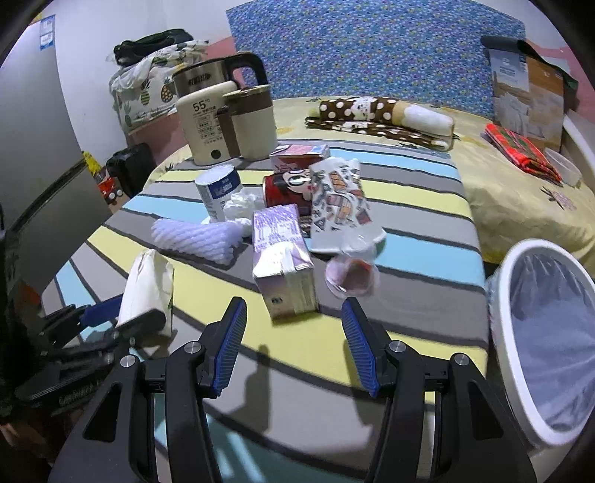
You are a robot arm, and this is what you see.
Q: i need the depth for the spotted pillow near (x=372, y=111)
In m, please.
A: 0.598 m
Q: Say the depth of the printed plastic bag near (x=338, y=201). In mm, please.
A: 178 mm
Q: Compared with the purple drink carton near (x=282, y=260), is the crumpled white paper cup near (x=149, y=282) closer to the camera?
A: No
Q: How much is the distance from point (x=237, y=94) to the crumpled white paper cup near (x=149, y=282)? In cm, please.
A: 31.5 cm
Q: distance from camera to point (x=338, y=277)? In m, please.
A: 0.169 m
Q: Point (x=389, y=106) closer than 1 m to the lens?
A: Yes
